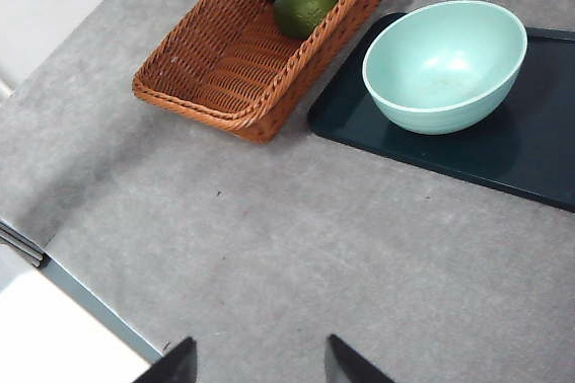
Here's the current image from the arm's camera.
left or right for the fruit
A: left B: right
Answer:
B
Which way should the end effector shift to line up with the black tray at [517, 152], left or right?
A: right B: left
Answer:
A
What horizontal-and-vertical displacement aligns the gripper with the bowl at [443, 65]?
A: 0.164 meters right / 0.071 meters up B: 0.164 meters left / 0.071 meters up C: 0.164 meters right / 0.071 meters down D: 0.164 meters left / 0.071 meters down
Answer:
A
